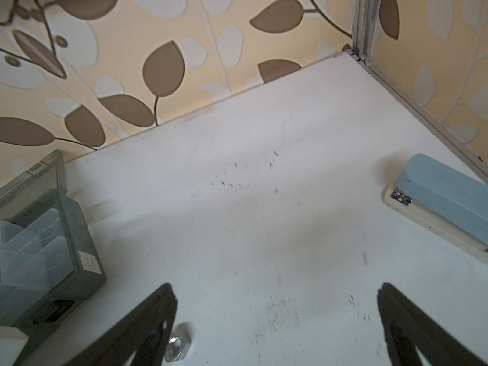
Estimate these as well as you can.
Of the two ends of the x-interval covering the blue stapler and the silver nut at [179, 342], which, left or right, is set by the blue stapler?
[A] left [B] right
B
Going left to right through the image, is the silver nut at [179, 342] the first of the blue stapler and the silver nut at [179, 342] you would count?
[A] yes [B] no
A
